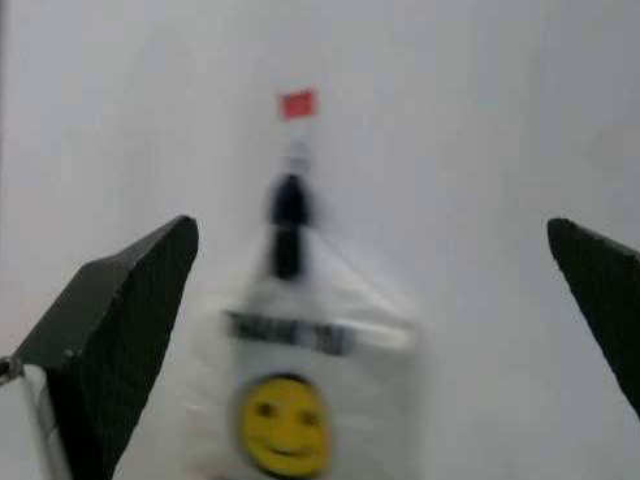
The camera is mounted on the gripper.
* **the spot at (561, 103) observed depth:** 37.3 cm
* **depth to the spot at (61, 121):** 78.2 cm
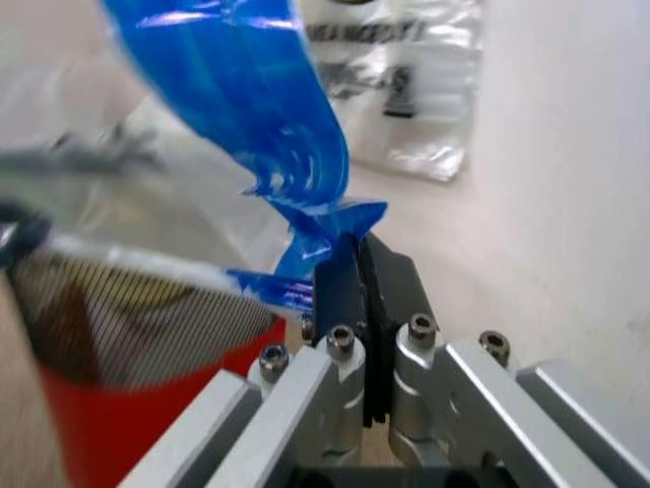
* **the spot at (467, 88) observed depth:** 35.5 cm
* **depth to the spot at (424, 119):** 37.9 cm
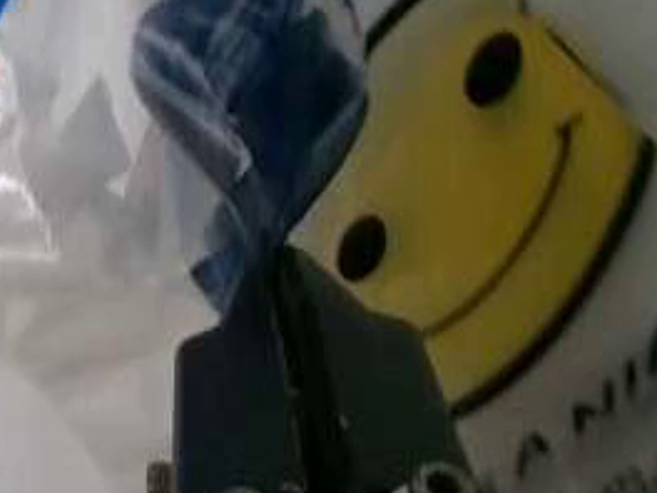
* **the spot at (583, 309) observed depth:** 27.5 cm
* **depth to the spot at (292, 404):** 11.2 cm
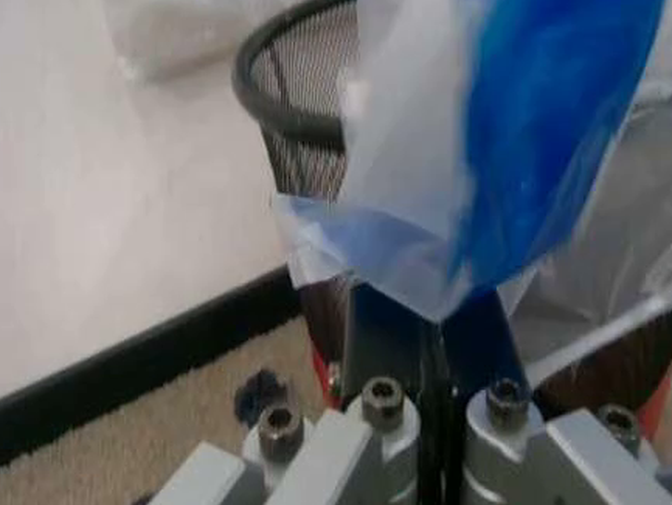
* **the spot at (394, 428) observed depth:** 8.7 cm
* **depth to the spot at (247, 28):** 43.8 cm
